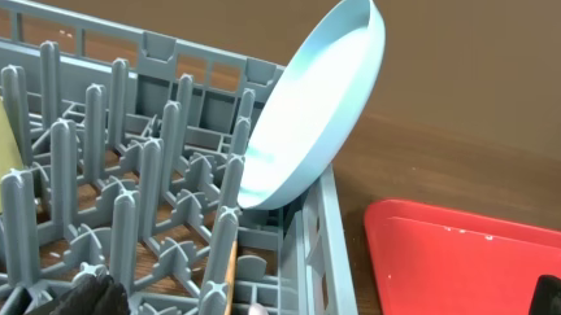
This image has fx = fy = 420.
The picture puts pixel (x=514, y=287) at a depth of 37.2 centimetres.
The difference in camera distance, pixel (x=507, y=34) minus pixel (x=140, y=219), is 26.4 centimetres.
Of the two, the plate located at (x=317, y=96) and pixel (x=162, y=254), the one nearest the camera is pixel (x=162, y=254).
